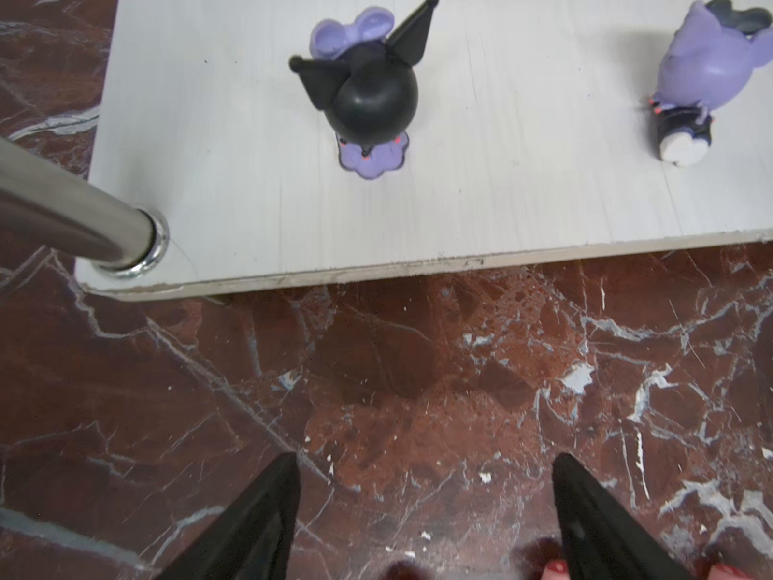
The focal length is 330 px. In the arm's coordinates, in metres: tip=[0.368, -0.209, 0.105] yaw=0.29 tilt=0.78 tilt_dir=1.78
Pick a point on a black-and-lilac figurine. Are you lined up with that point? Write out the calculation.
Black-and-lilac figurine: at (359, 79)
Going straight down, the gripper lands at: (416, 435)
Offset right in the image ≈ -0.025 m
Offset up in the image ≈ 0.114 m
Image right, in the arm's axes = (cos(yaw), sin(yaw)) = (cos(0.29), sin(0.29)) = (0.958, 0.286)
Image up, in the arm's axes = (-sin(yaw), cos(yaw)) = (-0.286, 0.958)
Move = offset right × image right + offset up × image up = -0.025 × (0.958, 0.286) + 0.114 × (-0.286, 0.958) = (-0.057, 0.102) m
Goal = tip + move = (0.368, -0.209) + (-0.057, 0.102) = (0.311, -0.107) m
Length of the move = √((-0.057)² + 0.102²) = 0.117 m
Lined up (within 0.02 m)? 0.117 ≥ 0.02, so no
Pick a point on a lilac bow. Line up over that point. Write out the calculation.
Lilac bow: at (333, 37)
Going straight down, the gripper lands at: (416, 435)
Offset right in the image ≈ -0.034 m
Offset up in the image ≈ 0.125 m
Image right, in the arm's axes = (cos(yaw), sin(yaw)) = (cos(0.29), sin(0.29)) = (0.958, 0.286)
Image up, in the arm's axes = (-sin(yaw), cos(yaw)) = (-0.286, 0.958)
Move = offset right × image right + offset up × image up = -0.034 × (0.958, 0.286) + 0.125 × (-0.286, 0.958) = (-0.068, 0.110) m
Goal = tip + move = (0.368, -0.209) + (-0.068, 0.110) = (0.300, -0.099) m
Length of the move = √((-0.068)² + 0.110²) = 0.129 m
Lined up to begin with (within 0.02 m)? 0.129 ≥ 0.02, so no
